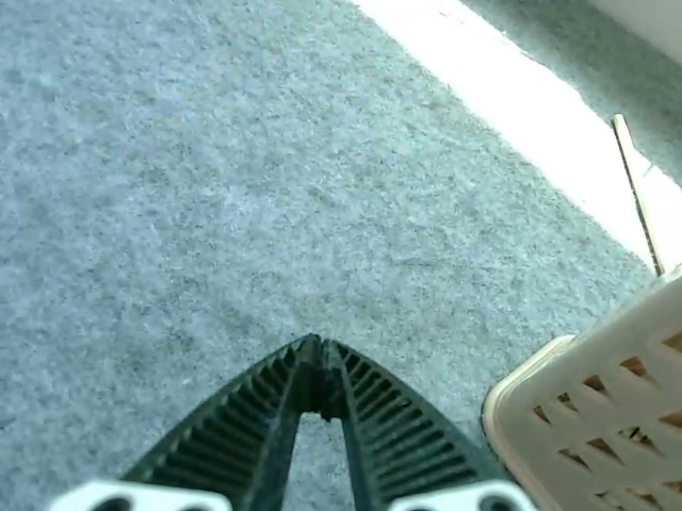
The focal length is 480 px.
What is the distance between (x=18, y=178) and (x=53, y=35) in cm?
9.6

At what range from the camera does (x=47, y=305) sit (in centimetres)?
17.6

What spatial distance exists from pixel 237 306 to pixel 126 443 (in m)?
0.060

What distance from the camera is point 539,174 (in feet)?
0.900

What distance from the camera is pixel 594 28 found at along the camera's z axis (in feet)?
1.261

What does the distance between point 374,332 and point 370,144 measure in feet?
0.357

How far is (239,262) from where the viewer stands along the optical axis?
20.2cm

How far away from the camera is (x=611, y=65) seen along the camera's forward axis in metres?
0.358

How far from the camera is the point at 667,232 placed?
272 millimetres

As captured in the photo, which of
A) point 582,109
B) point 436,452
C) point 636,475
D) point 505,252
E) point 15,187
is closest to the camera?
point 436,452

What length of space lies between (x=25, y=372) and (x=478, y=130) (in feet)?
0.813

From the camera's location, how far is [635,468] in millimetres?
133

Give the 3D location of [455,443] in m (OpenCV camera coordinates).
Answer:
(0.019, 0.034, 0.088)

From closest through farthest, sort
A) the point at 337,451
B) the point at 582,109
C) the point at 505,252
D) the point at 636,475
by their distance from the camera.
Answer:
1. the point at 636,475
2. the point at 337,451
3. the point at 505,252
4. the point at 582,109

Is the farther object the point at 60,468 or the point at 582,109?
the point at 582,109

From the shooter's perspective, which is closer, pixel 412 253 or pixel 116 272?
pixel 116 272

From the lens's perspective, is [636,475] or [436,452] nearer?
[436,452]

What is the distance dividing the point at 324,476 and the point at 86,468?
2.99 inches

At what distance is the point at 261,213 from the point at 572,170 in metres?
0.184

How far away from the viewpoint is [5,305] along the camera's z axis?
173 millimetres

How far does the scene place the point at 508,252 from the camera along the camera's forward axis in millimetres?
238

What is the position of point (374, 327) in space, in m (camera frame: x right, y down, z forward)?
(0.009, 0.030, 0.200)

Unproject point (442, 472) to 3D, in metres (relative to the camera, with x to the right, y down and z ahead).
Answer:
(0.015, 0.037, 0.082)
